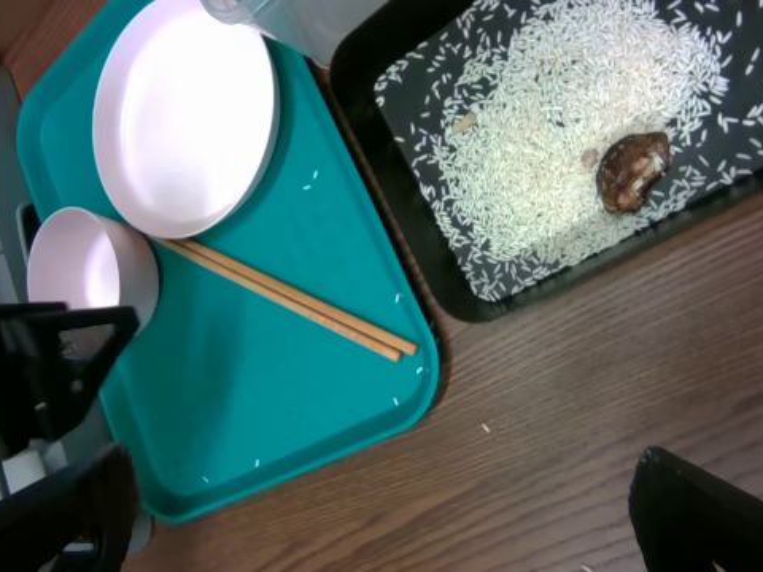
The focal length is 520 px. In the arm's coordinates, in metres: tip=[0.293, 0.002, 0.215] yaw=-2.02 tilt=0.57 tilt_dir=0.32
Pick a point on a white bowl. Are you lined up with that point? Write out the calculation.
White bowl: at (91, 270)
Spot straight below the gripper: (543, 334)
Gap right in the image ~ -0.374 m
Gap up in the image ~ 0.035 m
Image right, in the arm's axes = (cos(yaw), sin(yaw)) = (cos(-2.02), sin(-2.02)) = (-0.434, -0.901)
Image up, in the arm's axes = (-sin(yaw), cos(yaw)) = (0.901, -0.434)
Move = gap right * image right + gap up * image up = -0.374 * (-0.434, -0.901) + 0.035 * (0.901, -0.434) = (0.194, 0.322) m
Goal = tip + move = (0.293, 0.002) + (0.194, 0.322) = (0.487, 0.324) m
Distance to move = sqrt(0.194**2 + 0.322**2) = 0.376 m
Lined up (within 0.02 m)? 0.376 >= 0.02, so no
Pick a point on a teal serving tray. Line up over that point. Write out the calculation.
Teal serving tray: at (247, 396)
Spot straight below the gripper: (543, 334)
Gap right in the image ~ -0.216 m
Gap up in the image ~ -0.060 m
Image right, in the arm's axes = (cos(yaw), sin(yaw)) = (cos(-2.02), sin(-2.02)) = (-0.434, -0.901)
Image up, in the arm's axes = (-sin(yaw), cos(yaw)) = (0.901, -0.434)
Move = gap right * image right + gap up * image up = -0.216 * (-0.434, -0.901) + (-0.060) * (0.901, -0.434) = (0.040, 0.221) m
Goal = tip + move = (0.293, 0.002) + (0.040, 0.221) = (0.333, 0.223) m
Distance to move = sqrt(0.040**2 + 0.221**2) = 0.225 m
Lined up before moving (within 0.02 m)? 0.225 >= 0.02, so no
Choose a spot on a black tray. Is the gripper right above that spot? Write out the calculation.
Black tray: at (398, 40)
Spot straight below the gripper: (543, 334)
Gap right in the image ~ -0.087 m
Gap up in the image ~ 0.179 m
Image right, in the arm's axes = (cos(yaw), sin(yaw)) = (cos(-2.02), sin(-2.02)) = (-0.434, -0.901)
Image up, in the arm's axes = (-sin(yaw), cos(yaw)) = (0.901, -0.434)
Move = gap right * image right + gap up * image up = -0.087 * (-0.434, -0.901) + 0.179 * (0.901, -0.434) = (0.199, 0.001) m
Goal = tip + move = (0.293, 0.002) + (0.199, 0.001) = (0.492, 0.003) m
Distance to move = sqrt(0.199**2 + 0.001**2) = 0.199 m
Lined up (within 0.02 m)? 0.199 >= 0.02, so no
